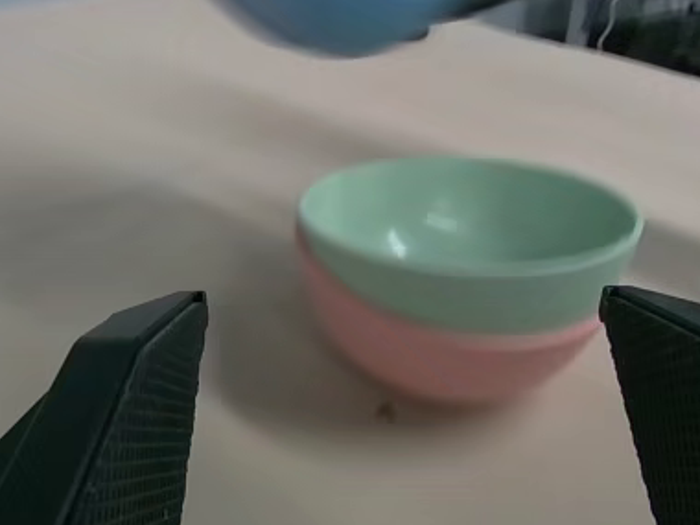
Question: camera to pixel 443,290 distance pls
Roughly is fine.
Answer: 0.24 m, roughly.

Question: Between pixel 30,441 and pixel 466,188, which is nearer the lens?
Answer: That would be pixel 30,441.

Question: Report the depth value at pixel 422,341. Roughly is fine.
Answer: Pixel 422,341 sits about 0.26 m away.

